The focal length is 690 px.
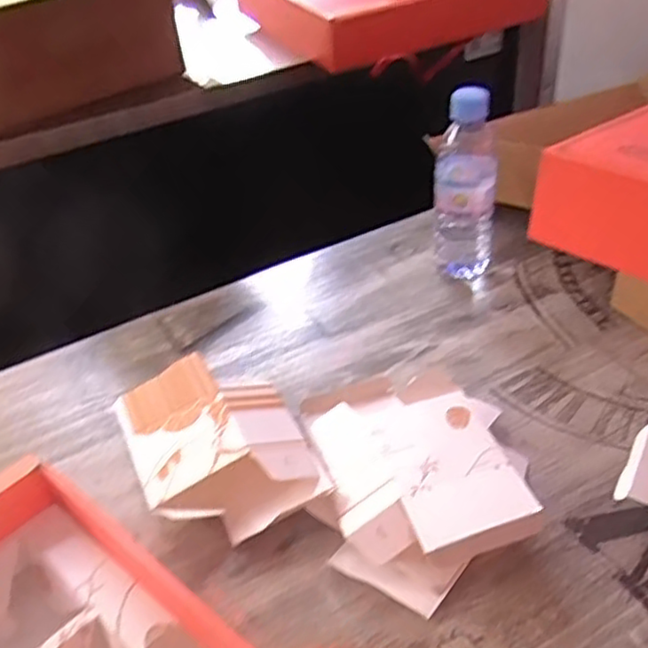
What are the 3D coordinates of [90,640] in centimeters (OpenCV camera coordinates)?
(-14.4, 19.6, 41.7)

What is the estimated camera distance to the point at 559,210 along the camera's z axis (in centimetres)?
52.8

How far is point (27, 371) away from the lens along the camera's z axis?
0.677 m

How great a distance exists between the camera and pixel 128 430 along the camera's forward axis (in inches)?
23.07

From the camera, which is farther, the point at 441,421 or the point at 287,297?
the point at 287,297

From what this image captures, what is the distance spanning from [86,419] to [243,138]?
1.581 feet

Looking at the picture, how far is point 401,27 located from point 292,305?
65.2cm

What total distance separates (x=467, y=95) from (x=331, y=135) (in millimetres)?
338

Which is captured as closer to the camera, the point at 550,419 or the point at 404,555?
the point at 404,555

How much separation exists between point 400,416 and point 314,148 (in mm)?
522

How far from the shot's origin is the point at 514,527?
1.450ft

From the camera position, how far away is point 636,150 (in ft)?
1.730

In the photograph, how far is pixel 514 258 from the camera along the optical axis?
770 millimetres

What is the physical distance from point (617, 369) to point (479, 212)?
21.0cm

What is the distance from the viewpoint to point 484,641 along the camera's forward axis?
1.378 ft

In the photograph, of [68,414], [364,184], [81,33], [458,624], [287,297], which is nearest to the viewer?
[458,624]

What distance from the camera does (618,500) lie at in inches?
18.79

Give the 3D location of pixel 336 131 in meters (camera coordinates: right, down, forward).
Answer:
(0.019, -0.251, 0.961)

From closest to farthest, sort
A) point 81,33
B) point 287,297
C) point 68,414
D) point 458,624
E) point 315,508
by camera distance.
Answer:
point 458,624 → point 315,508 → point 68,414 → point 287,297 → point 81,33

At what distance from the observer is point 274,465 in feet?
1.721

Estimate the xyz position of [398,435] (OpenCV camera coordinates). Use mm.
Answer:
(57, 86, 519)

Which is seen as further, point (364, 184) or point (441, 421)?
point (364, 184)

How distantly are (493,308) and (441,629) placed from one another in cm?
36.1
